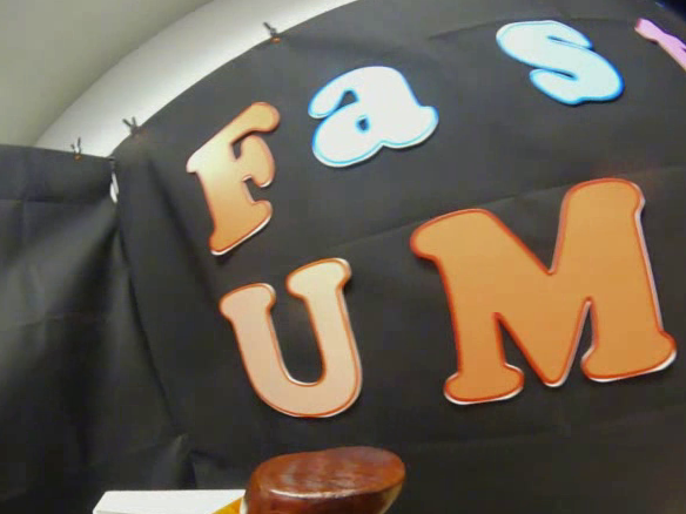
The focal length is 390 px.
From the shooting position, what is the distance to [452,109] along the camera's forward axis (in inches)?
23.54

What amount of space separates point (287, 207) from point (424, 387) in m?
0.450

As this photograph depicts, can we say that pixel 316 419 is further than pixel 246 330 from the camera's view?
No

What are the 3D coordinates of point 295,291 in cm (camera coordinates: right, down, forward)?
(-8.7, 7.2, 69.0)

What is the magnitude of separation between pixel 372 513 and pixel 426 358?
1.762ft

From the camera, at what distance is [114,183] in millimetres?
1080

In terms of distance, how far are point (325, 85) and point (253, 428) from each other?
35.10 inches

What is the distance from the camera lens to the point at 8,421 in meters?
0.449

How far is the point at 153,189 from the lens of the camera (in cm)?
95.3

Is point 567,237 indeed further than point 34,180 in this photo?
No

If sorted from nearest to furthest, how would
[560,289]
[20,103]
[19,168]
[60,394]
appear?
[560,289]
[60,394]
[19,168]
[20,103]

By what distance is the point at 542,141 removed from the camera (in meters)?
0.524

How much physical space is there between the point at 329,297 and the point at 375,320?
3.77 inches

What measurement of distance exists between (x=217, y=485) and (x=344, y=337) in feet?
2.108

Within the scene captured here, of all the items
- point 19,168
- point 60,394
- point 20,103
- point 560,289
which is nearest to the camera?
point 560,289

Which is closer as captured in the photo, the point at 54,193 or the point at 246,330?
the point at 246,330

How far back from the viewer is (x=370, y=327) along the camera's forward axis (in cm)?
61.5

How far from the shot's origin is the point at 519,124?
0.543 metres

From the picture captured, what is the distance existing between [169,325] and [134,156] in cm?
62.7

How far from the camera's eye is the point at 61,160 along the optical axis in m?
0.945

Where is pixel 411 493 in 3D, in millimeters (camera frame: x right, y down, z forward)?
(149, 469, 552)

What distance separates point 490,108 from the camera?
567 mm

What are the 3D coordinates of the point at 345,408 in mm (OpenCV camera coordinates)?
(13, 306, 629)
